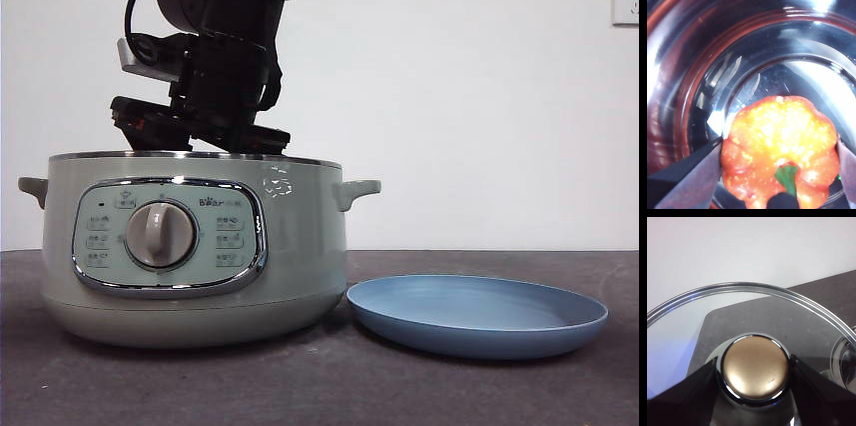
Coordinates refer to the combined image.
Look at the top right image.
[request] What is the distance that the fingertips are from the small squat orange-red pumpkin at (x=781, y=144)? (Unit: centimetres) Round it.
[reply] roughly 3 centimetres
